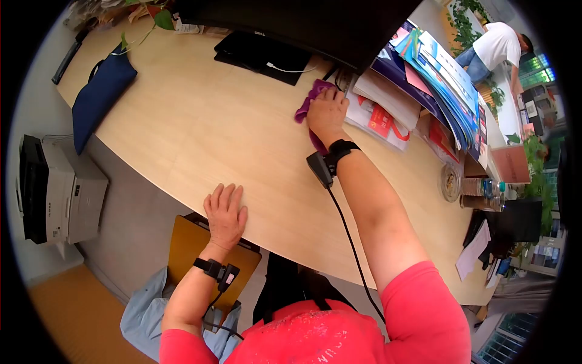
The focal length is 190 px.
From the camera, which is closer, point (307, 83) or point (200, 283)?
point (200, 283)

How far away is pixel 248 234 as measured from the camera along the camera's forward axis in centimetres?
41.6

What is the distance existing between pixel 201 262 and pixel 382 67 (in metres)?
0.54

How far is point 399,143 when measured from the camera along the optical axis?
1.465 ft

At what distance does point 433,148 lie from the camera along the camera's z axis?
467 mm

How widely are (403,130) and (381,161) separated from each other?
117mm

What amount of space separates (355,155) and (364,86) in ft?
0.71

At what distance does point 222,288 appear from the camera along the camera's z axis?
33.9 centimetres

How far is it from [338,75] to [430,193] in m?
0.46

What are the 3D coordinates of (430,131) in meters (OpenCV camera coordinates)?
(0.451, -0.157, 0.463)

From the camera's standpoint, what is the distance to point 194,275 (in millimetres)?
291

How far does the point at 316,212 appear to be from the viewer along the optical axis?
434 millimetres

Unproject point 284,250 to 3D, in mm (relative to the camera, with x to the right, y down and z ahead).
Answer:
(-15, 168, 425)

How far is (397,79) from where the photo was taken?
30.4 centimetres

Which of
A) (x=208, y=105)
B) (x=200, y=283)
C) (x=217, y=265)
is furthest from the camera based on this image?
(x=208, y=105)

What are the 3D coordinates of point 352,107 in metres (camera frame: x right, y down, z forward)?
(0.159, -0.187, 0.435)

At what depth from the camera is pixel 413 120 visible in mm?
398

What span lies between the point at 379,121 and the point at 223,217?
0.45m

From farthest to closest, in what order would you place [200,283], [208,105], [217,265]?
[208,105]
[217,265]
[200,283]

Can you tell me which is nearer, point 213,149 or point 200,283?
point 200,283

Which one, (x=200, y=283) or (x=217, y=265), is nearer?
(x=200, y=283)

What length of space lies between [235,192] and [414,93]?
0.45 meters

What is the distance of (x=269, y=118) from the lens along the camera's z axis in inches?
16.59
